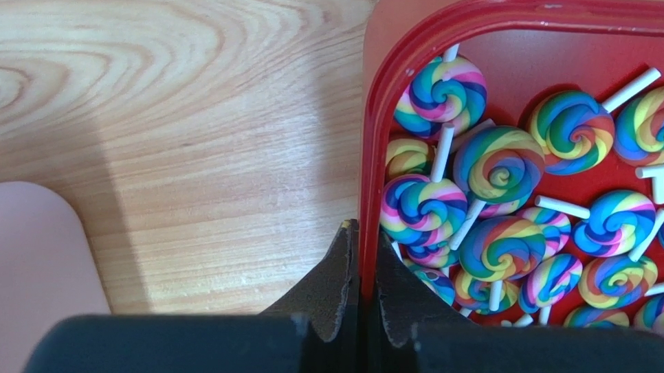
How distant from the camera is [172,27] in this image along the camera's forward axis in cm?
18.7

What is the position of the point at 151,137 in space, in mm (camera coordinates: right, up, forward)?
(-79, 22, 202)

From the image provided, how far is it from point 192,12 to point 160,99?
39 mm

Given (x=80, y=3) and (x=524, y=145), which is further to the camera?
(x=80, y=3)

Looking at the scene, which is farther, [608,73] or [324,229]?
[324,229]

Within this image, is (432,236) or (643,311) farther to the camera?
(643,311)

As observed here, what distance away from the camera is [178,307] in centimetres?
22.6

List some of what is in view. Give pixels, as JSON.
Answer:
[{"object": "red tray", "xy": [372, 132]}]

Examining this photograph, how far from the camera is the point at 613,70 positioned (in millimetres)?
130

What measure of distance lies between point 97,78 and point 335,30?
0.340 ft

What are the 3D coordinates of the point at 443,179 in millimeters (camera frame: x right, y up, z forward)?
(35, 2, 136)

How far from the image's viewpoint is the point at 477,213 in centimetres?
14.0

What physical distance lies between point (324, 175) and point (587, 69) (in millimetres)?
112

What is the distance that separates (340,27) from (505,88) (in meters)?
0.08

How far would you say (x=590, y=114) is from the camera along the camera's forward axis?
13.0 centimetres

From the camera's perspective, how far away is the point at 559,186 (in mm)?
144

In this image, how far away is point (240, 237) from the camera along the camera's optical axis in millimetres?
212

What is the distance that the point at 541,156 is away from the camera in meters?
0.13
